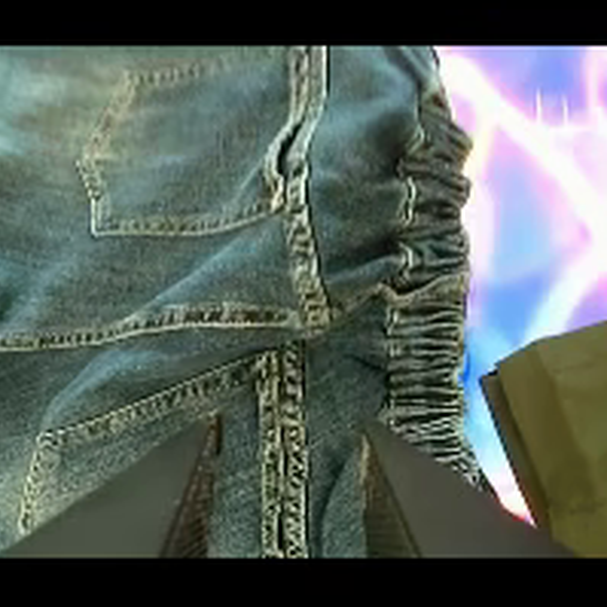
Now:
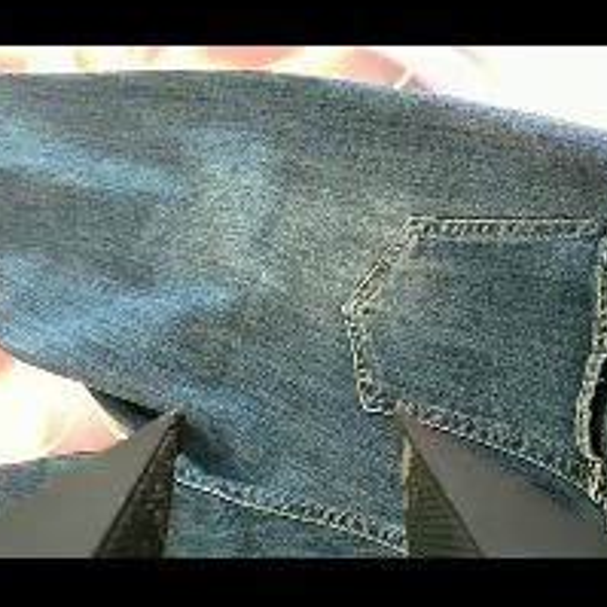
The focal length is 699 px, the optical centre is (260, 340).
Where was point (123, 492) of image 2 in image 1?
on the gripper
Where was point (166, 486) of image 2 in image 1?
on the gripper
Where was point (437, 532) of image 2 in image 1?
on the gripper
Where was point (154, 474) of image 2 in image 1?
on the gripper
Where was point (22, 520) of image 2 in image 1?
on the gripper
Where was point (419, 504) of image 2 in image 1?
on the gripper
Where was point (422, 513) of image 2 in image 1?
on the gripper
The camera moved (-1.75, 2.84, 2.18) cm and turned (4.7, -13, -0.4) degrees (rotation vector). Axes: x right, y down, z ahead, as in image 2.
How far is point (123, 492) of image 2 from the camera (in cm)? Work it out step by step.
Same point in image 1: it moves with the camera, so can't triangulate
Depth ≈ 12.6 cm
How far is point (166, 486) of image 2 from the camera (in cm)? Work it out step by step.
Same point in image 1: it moves with the camera, so can't triangulate
Depth ≈ 15.8 cm
